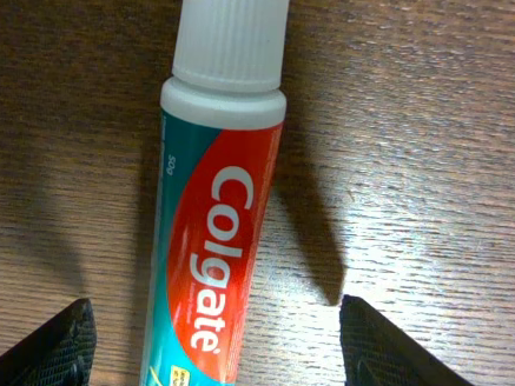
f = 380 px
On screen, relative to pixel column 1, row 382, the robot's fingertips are higher.
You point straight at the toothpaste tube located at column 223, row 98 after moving 0 inches right and 2 inches up.
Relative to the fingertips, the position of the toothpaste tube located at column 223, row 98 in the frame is higher.
